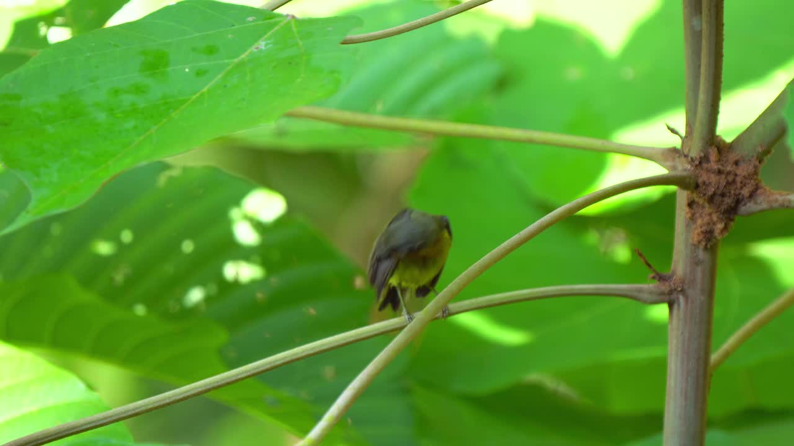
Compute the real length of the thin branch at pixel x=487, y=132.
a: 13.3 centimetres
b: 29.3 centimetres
b
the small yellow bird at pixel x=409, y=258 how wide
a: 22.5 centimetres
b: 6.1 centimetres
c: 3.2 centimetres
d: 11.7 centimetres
b
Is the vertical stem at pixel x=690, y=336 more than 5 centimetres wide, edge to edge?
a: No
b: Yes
a
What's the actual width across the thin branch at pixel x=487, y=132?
1.0 centimetres
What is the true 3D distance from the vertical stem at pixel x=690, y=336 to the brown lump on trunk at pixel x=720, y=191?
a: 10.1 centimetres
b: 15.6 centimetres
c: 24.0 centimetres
a
